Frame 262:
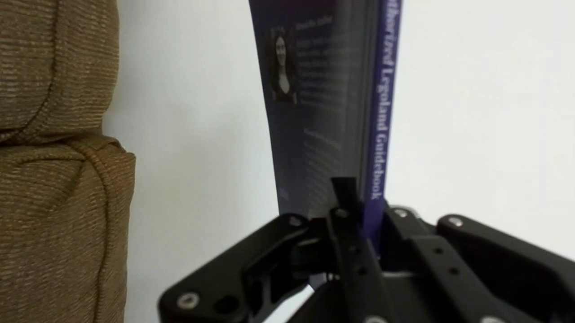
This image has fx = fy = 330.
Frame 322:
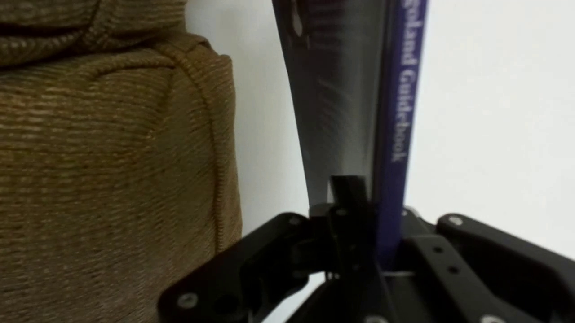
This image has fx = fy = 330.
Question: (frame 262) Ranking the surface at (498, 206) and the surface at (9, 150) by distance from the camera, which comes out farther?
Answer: the surface at (498, 206)

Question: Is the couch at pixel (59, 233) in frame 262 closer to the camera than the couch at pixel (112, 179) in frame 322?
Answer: no

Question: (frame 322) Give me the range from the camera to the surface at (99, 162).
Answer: about 153 millimetres

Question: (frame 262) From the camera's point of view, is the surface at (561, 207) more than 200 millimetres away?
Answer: yes

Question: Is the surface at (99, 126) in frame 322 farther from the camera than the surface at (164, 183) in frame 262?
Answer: no

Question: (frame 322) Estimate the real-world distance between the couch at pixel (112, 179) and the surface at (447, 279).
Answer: about 145 millimetres

